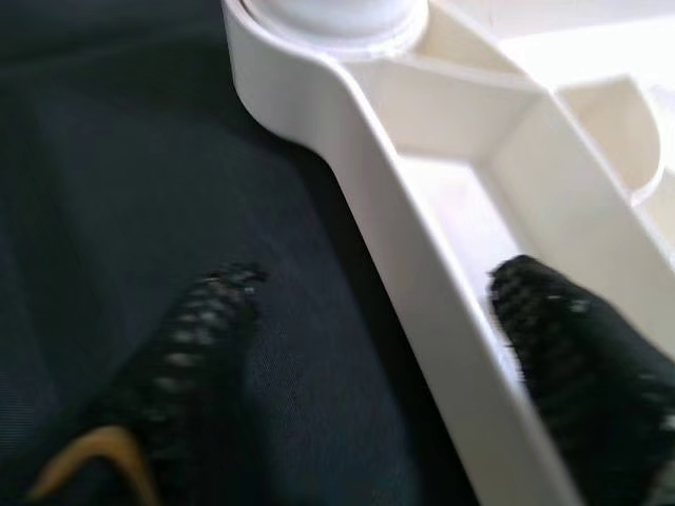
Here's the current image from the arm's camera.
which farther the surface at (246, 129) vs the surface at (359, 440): The surface at (246, 129)
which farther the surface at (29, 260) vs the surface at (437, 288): The surface at (29, 260)
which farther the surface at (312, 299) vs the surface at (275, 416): The surface at (312, 299)
